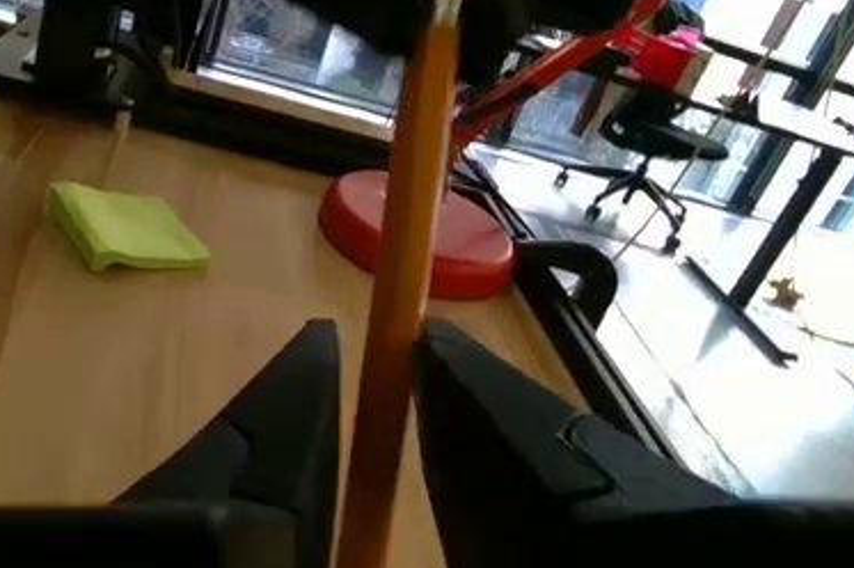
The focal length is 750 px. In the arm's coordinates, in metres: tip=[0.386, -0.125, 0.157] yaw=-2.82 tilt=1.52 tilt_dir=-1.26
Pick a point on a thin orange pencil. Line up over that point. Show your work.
Thin orange pencil: at (399, 278)
Where the gripper would land: (389, 350)
Gap right in the picture ≈ -0.004 m
Gap up in the picture ≈ -0.002 m
Picture right, in the arm's axes = (cos(yaw), sin(yaw)) = (cos(-2.82), sin(-2.82)) = (-0.949, -0.316)
Picture up, in the arm's axes = (-sin(yaw), cos(yaw)) = (0.316, -0.949)
Move = gap right × picture right + gap up × picture up = -0.004 × (-0.949, -0.316) + (-0.002) × (0.316, -0.949) = (0.003, 0.003) m
Target = tip + move = (0.386, -0.125) + (0.003, 0.003) = (0.389, -0.122) m
Distance to move = √(0.003² + 0.003²) = 0.004 m
Lined up already (within 0.02 m)? 0.004 < 0.02, so yes
